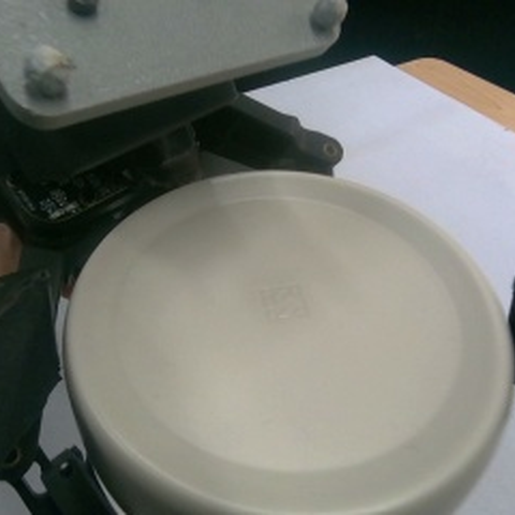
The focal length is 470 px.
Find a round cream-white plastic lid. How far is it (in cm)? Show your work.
Position in the image: (288, 340)
Edge pixels: (65, 342), (509, 342)
Apparent size = 509 − 65 = 444 px
Physical size ≈ 7.1 cm
Distance = focal length × physical size / apparent size = 470 × 7.1 / 444 = 7.5 cm
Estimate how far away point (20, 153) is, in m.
0.095
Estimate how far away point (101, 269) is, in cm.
8.4
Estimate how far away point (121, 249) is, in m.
0.087
